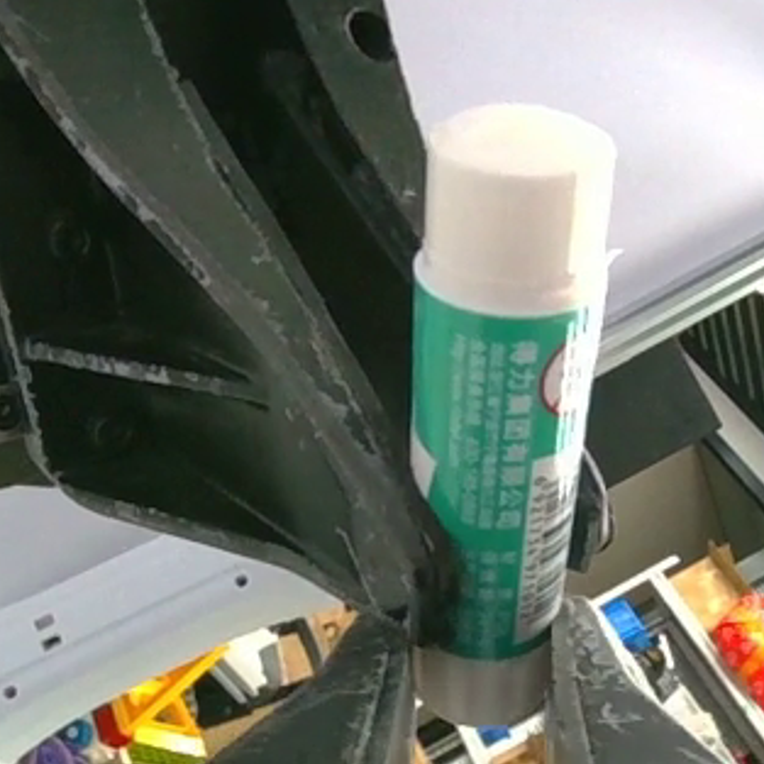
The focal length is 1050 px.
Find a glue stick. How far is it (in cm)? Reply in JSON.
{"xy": [513, 262], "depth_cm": 9.9}
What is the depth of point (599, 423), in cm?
104.1
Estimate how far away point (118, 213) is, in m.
0.153
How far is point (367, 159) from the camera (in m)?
0.142
